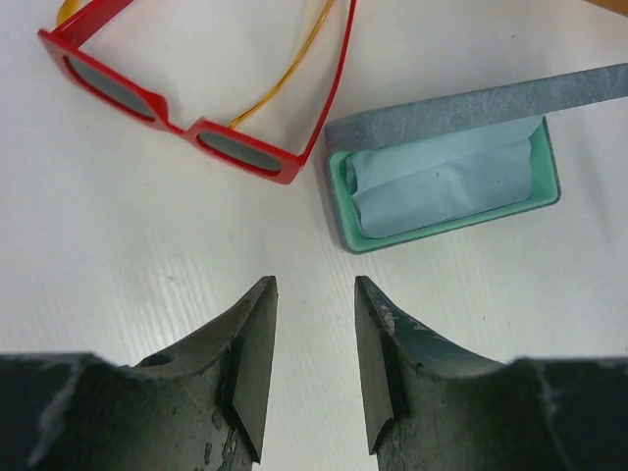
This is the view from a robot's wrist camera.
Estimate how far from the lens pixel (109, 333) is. 22.4 cm
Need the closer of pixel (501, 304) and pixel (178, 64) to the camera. Pixel (178, 64)
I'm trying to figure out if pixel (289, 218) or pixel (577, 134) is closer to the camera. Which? Pixel (289, 218)
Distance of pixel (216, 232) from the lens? 23.7 cm
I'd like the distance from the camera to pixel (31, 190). 21.6 cm
